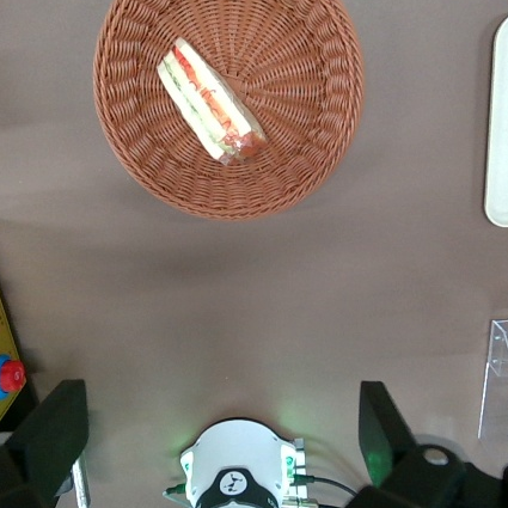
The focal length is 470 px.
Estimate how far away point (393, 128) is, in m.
0.575
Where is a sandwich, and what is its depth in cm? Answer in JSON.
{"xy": [212, 99], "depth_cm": 46.4}
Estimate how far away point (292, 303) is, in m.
0.663
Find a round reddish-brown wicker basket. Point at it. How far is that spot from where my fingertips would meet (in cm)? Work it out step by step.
Where the fingertips would meet: pixel (227, 387), depth ≈ 16.3 cm
Round reddish-brown wicker basket: pixel (151, 161), depth ≈ 55.1 cm
Ahead = object depth - fingertip depth = 55.1 - 16.3 = 38.8 cm
Right of the fingertips ≈ -11.9 cm
Down from the fingertips ≈ -14.4 cm
Straight-line distance = √(ahead² + right² + down²) = √(38.8² + (-11.9)² + (-14.4)²) = 43.1 cm
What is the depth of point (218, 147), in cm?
45.2
